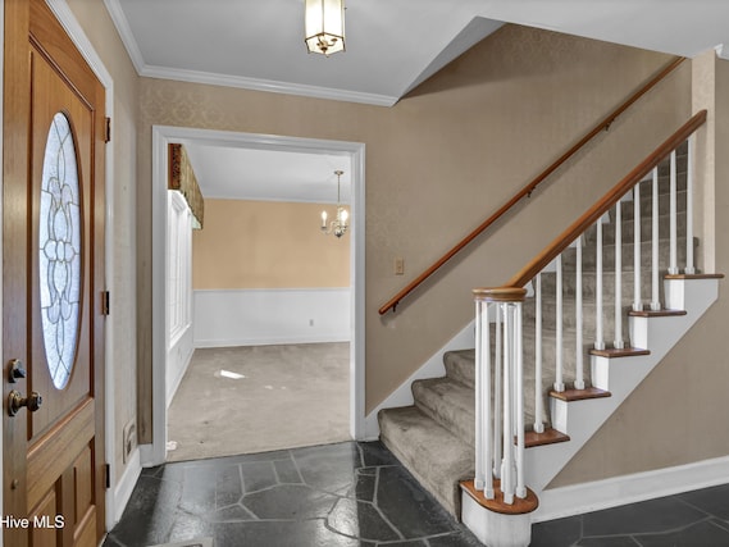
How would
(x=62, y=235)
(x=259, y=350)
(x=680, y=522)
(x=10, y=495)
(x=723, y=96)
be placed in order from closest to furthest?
(x=10, y=495), (x=62, y=235), (x=680, y=522), (x=723, y=96), (x=259, y=350)

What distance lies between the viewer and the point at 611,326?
2.39 meters

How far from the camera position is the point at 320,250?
7.43 meters

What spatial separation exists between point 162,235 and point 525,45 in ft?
10.2

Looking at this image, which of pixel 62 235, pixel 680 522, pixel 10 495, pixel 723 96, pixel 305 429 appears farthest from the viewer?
pixel 305 429

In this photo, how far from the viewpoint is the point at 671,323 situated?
7.51 ft

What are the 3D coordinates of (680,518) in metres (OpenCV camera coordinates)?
(1.54, 1.20, 2.09)

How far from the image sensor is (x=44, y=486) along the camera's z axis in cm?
130

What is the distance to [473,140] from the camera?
3232mm

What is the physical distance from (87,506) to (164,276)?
1345 millimetres

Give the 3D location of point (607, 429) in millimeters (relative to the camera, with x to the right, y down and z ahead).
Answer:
(1256, 807, 2199)

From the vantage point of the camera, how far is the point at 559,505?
2.13m

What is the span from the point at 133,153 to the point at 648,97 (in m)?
4.16

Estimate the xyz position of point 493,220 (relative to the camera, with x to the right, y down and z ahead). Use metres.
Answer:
(0.99, -0.40, 3.25)

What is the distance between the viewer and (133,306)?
96.8 inches

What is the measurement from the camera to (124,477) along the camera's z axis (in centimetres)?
218

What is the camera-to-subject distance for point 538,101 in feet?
11.2

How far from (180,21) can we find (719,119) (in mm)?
3025

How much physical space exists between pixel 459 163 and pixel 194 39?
1935 millimetres

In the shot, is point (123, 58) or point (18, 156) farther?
point (123, 58)

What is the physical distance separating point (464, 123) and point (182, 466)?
304 cm

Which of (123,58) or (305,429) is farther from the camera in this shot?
(305,429)
